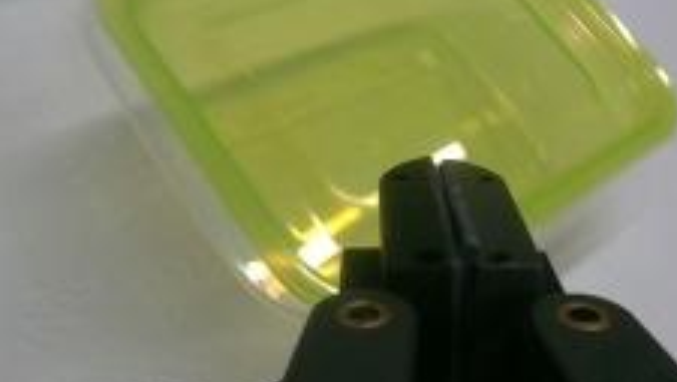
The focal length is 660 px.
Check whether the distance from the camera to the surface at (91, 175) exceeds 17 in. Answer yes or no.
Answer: no
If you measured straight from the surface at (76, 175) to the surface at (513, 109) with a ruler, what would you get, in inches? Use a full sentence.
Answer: The actual distance between the surface at (76, 175) and the surface at (513, 109) is close to 5.7 in.
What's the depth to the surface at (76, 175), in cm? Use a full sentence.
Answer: From the lens, the surface at (76, 175) is about 18.4 cm away.
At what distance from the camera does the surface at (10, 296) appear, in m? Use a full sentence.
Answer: Looking through the camera, the surface at (10, 296) is about 0.162 m away.
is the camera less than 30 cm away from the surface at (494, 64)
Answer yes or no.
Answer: yes
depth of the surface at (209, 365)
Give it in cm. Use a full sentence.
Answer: The camera is separated from the surface at (209, 365) by 16.6 cm.
